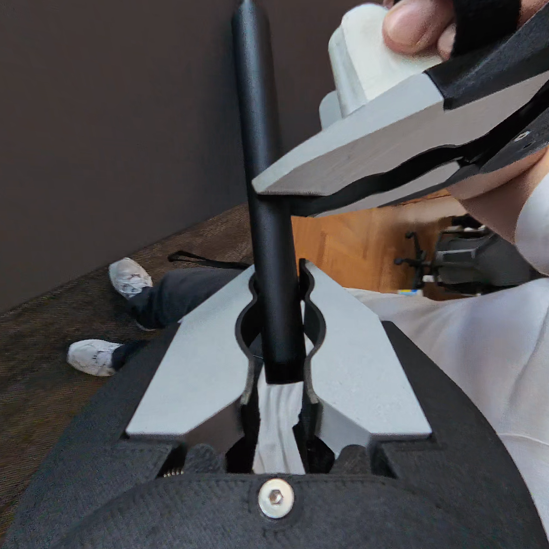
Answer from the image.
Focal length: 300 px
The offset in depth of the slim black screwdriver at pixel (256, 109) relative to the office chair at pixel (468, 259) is -235.5 centimeters.
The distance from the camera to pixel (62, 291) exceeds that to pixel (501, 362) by 74.3 centimeters.
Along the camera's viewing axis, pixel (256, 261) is 11.3 centimeters out.
